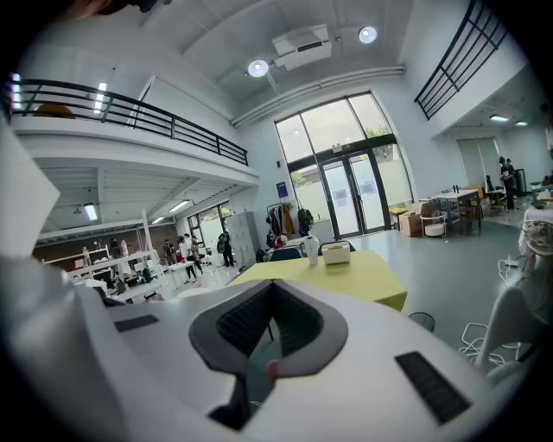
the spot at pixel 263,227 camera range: 14.3 feet
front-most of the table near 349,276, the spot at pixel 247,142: the table near 349,276
